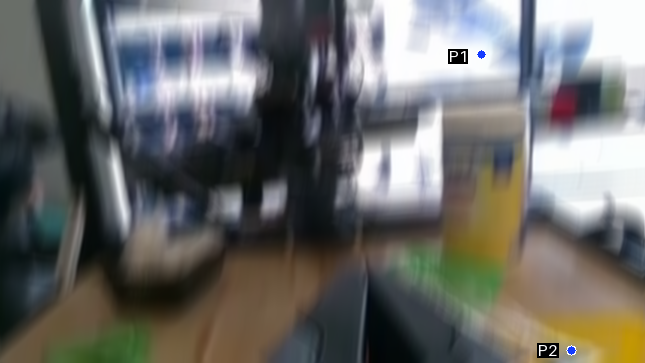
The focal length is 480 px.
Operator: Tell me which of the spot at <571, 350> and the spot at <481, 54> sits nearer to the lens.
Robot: Comparing how far the spot at <571, 350> and the spot at <481, 54> are from the camera, the nearer is the spot at <571, 350>.
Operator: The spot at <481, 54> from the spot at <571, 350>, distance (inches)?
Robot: In the real scene, the spot at <481, 54> and the spot at <571, 350> are separated by 139.4 in, point to point.
